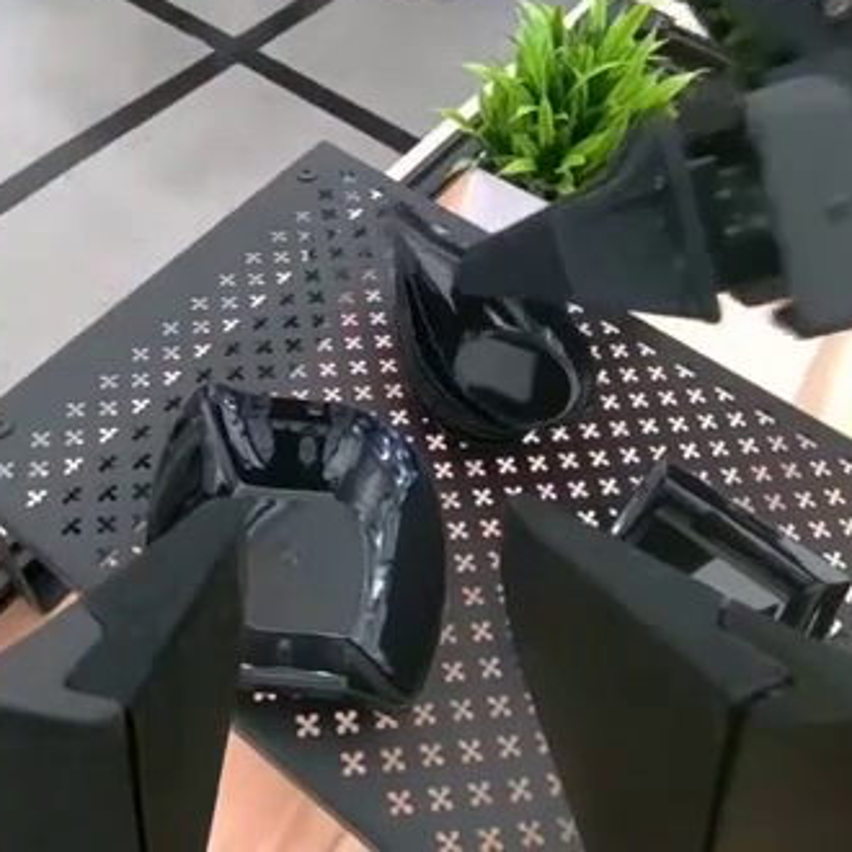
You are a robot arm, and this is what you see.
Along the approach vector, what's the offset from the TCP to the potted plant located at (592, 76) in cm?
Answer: About 34.7 centimeters
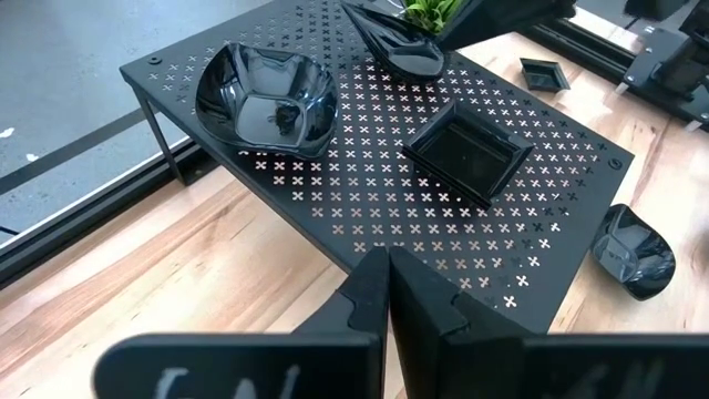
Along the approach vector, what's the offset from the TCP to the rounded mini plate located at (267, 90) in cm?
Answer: About 16.1 centimeters
